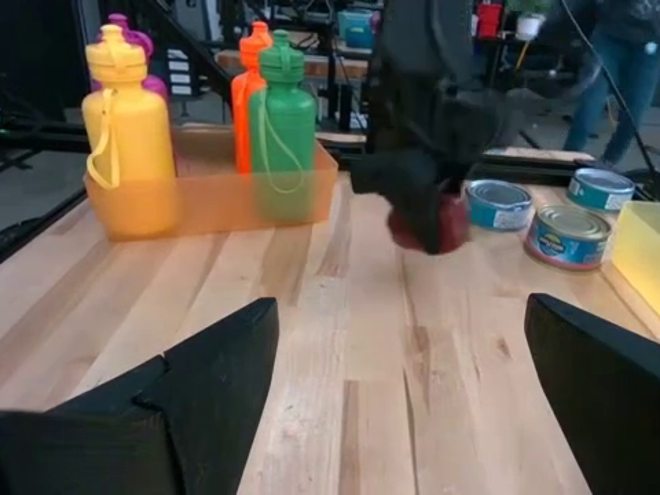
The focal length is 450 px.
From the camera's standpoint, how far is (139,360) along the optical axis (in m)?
0.334

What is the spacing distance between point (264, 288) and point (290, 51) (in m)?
0.242

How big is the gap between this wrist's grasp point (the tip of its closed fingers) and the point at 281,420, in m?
0.212

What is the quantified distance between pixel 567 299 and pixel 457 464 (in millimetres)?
225

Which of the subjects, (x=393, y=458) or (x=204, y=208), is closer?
(x=393, y=458)

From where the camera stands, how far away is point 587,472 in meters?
0.079

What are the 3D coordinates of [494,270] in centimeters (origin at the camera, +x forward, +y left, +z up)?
(45.1, -17.1, -2.3)

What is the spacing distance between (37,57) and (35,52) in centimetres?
2.6

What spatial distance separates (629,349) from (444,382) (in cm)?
26.4

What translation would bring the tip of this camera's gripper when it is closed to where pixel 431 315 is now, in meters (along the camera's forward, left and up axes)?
(0.279, -0.069, -0.042)

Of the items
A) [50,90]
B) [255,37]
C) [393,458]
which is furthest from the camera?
[50,90]

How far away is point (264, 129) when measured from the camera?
1.572 ft

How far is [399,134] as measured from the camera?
0.364 metres

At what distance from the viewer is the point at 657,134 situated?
375.9 centimetres

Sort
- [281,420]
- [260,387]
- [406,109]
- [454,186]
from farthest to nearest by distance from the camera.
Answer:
[454,186], [406,109], [281,420], [260,387]

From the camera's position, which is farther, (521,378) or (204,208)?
(204,208)

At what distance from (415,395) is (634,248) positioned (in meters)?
0.291

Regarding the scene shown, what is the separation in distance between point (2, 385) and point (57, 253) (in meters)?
0.171

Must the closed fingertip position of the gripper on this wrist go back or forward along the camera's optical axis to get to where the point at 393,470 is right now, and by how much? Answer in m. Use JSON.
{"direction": "forward", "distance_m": 0.153}

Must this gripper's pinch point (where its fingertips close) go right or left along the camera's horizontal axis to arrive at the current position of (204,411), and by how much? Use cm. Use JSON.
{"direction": "left", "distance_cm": 4.0}

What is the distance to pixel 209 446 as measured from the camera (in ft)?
0.243

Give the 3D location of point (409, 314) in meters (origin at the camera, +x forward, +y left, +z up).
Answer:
(0.388, -0.070, -0.058)

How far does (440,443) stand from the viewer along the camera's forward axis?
27.7 cm

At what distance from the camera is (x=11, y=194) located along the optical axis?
8.426ft

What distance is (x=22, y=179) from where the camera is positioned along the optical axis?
2.757 meters

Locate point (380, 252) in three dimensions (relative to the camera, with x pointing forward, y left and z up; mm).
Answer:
(477, -55, -5)

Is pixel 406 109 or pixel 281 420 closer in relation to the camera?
pixel 281 420
